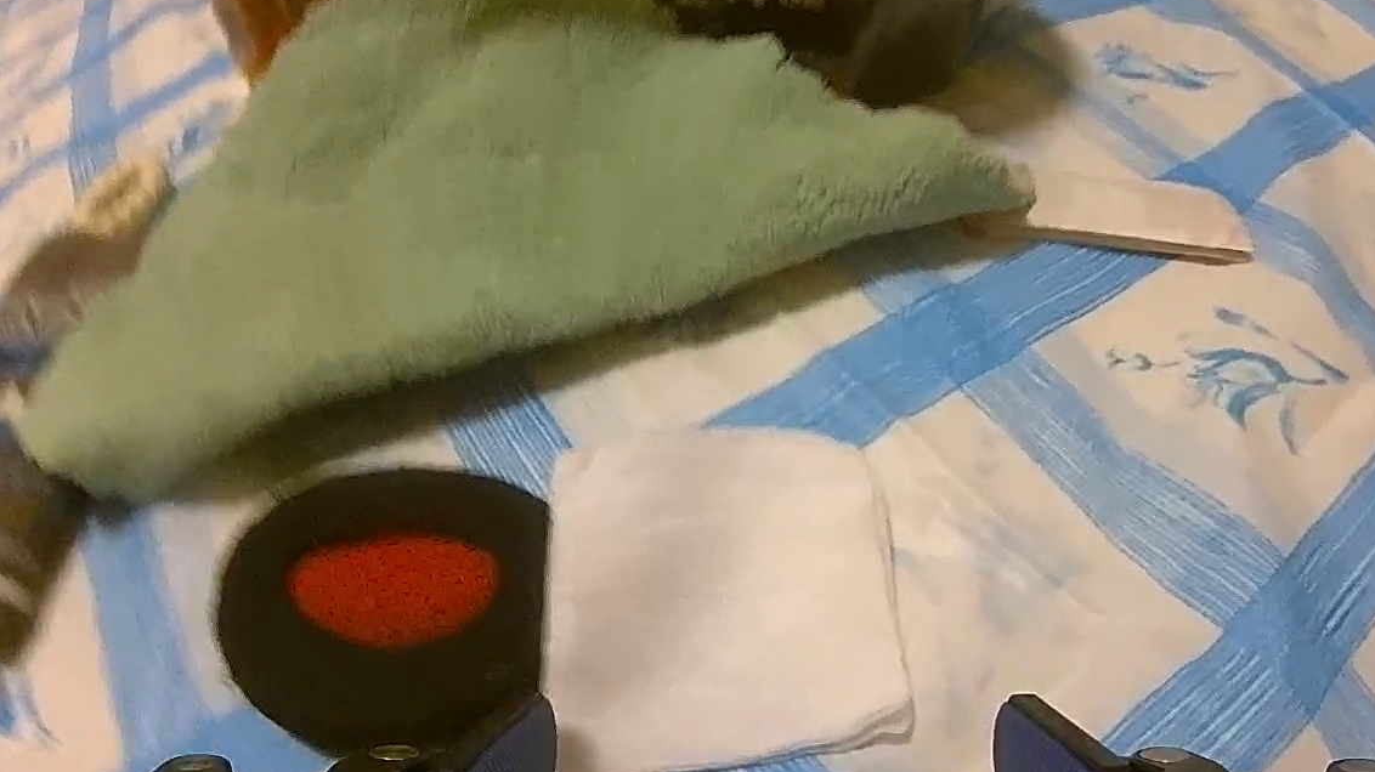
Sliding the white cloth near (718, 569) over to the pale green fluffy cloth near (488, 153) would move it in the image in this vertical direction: up.
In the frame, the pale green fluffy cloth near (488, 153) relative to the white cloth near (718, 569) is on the left.
